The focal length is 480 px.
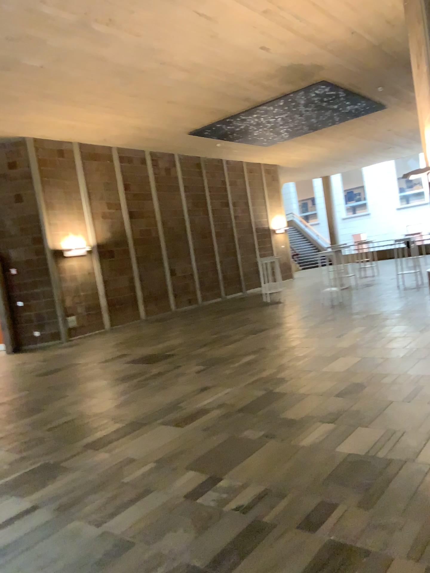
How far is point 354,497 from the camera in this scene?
2654mm

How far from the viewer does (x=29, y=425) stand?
4.84 metres

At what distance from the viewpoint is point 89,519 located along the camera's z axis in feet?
9.33

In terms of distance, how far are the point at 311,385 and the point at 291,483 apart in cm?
196

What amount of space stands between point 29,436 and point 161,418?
129cm

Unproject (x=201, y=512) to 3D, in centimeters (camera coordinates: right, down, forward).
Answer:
(-8, 131, 274)

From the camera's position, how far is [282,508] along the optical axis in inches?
104

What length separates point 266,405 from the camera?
4.41 m

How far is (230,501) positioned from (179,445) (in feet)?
3.46

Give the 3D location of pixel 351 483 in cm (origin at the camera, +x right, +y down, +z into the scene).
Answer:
(80, 117, 280)

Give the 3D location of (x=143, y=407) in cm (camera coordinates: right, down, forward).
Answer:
(-74, 125, 485)

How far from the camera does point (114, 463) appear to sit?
3.63m

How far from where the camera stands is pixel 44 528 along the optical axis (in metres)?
2.83

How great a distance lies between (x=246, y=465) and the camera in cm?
325

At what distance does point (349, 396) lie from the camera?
430cm
